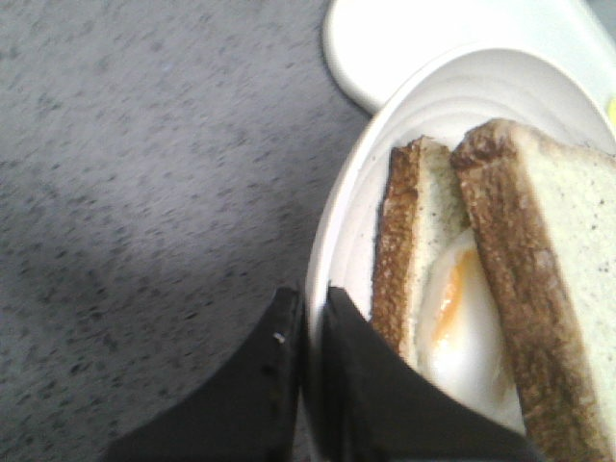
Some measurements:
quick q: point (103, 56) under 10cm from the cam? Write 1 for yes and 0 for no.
0
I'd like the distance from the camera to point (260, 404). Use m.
That's 0.070m.
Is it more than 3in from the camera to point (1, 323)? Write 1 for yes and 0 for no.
1
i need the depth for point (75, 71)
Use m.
Roughly 0.174m.
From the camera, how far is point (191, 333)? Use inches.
The depth is 7.1in.
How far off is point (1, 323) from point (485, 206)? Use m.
That's roughly 0.158m.
